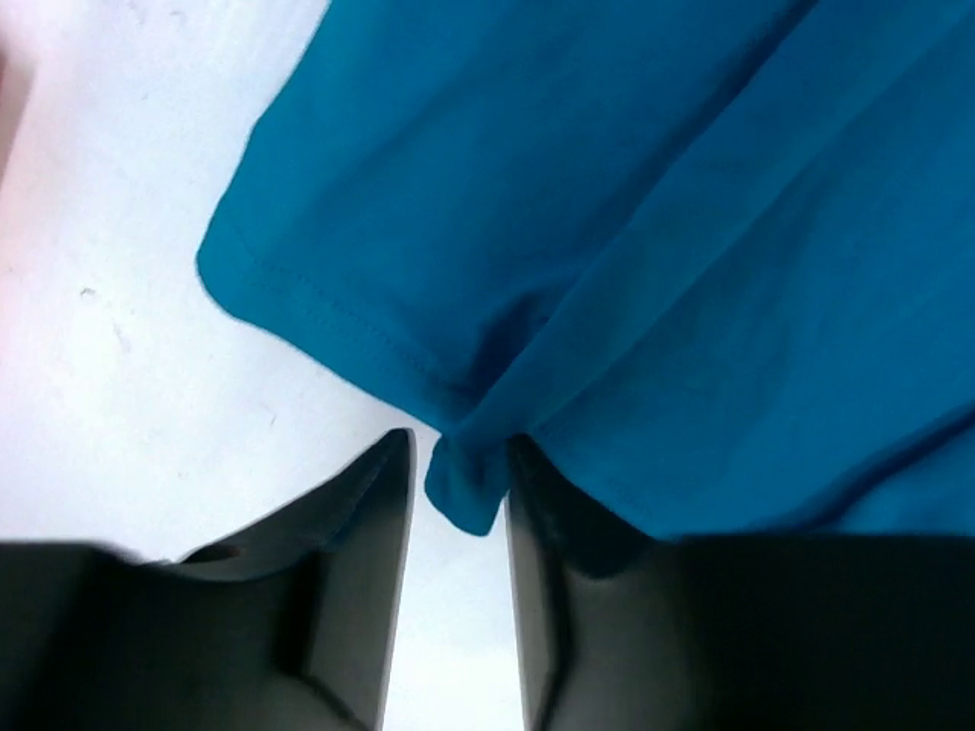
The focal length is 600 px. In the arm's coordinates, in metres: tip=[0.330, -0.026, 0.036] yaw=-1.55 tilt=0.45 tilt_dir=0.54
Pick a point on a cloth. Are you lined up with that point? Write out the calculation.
Cloth: pixel (655, 239)
Going straight down, the gripper lands at: (464, 431)
Error right in the image ≈ 0.041 m
Error up in the image ≈ 0.051 m
Image right, in the arm's axes = (cos(yaw), sin(yaw)) = (cos(-1.55), sin(-1.55)) = (0.021, -1.000)
Image up, in the arm's axes = (-sin(yaw), cos(yaw)) = (1.000, 0.021)
Move = error right × image right + error up × image up = 0.041 × (0.021, -1.000) + 0.051 × (1.000, 0.021) = (0.052, -0.040) m
Goal = tip + move = (0.330, -0.026) + (0.052, -0.040) = (0.382, -0.066) m
Distance to move = √(0.052² + (-0.040)²) = 0.066 m
Lined up (within 0.02 m)? 0.066 ≥ 0.02, so no
